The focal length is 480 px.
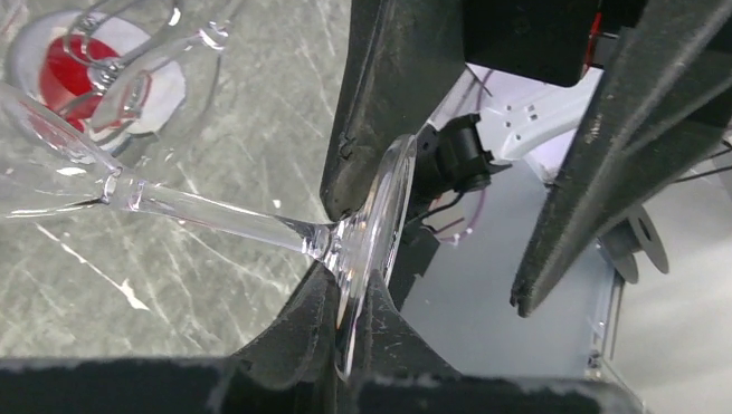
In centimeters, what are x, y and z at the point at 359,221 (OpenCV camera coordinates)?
(-0.2, 0.4, 13.8)

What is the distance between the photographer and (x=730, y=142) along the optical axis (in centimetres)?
72.3

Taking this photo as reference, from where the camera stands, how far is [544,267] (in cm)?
9.8

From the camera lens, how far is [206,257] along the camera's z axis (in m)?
0.47

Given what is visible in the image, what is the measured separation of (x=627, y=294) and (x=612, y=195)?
1.04 meters

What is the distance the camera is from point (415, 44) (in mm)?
133

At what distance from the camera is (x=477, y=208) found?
2.471 ft

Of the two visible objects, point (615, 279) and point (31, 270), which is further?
point (615, 279)

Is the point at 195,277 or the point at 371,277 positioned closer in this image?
the point at 371,277

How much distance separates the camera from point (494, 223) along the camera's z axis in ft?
2.53

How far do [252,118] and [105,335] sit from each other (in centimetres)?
27.1

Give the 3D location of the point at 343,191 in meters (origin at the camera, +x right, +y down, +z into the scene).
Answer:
(-0.006, -0.004, 0.127)

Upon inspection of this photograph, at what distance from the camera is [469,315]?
2.201 feet

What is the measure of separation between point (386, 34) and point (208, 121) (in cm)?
43.6

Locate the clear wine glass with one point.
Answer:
(3, 163)

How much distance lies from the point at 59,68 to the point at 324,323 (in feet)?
1.45

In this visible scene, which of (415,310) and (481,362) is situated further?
(481,362)

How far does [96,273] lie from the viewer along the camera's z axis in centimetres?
40.7
